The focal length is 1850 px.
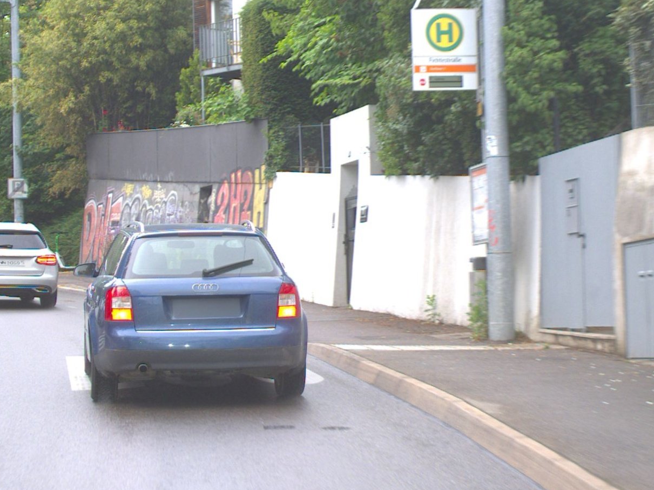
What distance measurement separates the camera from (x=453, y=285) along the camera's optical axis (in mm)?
24087

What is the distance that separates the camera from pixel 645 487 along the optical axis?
9.36m

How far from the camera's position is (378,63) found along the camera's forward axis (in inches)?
1049

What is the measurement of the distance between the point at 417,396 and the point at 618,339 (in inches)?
164

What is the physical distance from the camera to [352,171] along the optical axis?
97.7 ft

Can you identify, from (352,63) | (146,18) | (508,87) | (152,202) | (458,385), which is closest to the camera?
(458,385)

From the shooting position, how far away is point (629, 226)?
1738 centimetres

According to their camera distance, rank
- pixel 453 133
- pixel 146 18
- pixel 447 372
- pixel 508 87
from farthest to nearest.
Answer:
1. pixel 146 18
2. pixel 453 133
3. pixel 508 87
4. pixel 447 372

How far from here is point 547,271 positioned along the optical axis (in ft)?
66.1

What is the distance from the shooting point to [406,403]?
48.3ft

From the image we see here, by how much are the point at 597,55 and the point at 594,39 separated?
0.33 metres

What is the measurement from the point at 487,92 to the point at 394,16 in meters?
3.63

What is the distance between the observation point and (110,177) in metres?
49.1

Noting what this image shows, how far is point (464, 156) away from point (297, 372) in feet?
33.0

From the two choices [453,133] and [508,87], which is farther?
[453,133]

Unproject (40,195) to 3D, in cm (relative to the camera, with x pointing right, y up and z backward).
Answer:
(-841, 144, -5412)

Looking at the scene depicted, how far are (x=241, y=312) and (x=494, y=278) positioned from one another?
740 centimetres

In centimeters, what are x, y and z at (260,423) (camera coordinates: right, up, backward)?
(-49, -129, -1343)

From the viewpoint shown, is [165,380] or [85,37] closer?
[165,380]

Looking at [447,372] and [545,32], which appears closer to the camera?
[447,372]

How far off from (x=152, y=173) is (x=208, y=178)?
16.8ft

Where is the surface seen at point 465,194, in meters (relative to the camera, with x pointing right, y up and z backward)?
(1.78, 0.65, -23.88)

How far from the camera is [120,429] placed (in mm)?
12920
